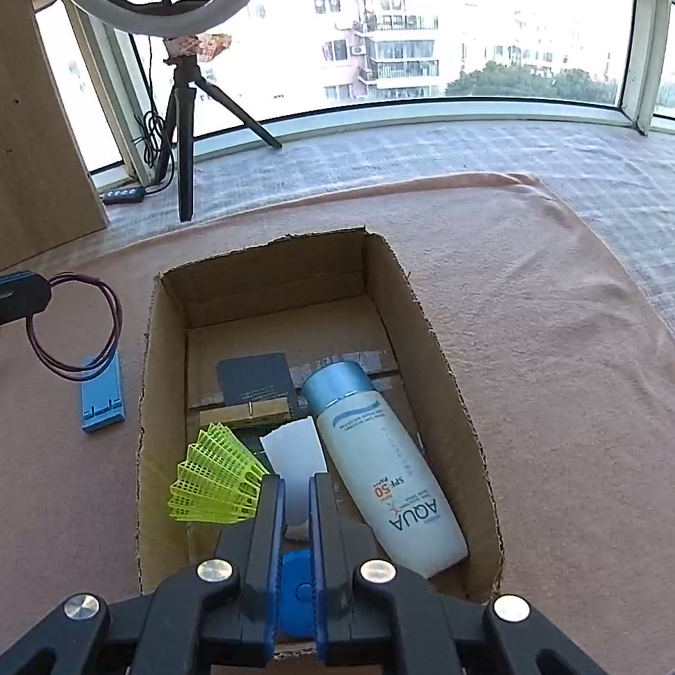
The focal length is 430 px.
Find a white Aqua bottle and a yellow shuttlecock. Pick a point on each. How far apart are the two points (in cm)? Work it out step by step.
White Aqua bottle: at (380, 457), depth ≈ 23.2 cm
Yellow shuttlecock: at (217, 485), depth ≈ 21.8 cm
Difference in the image plane ≈ 8.8 cm
Depth difference = 23.2 - 21.8 = 1.4 cm
Straight-line distance = √(difference in the image plane² + depth difference²) = √(8.8² + 1.4²) = 8.9 cm
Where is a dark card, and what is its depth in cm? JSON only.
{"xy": [254, 376], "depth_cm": 30.8}
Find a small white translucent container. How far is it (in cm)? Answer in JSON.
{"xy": [295, 450], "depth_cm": 13.1}
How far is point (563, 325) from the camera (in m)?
0.303
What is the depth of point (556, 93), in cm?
53.2
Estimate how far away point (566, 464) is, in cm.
24.2
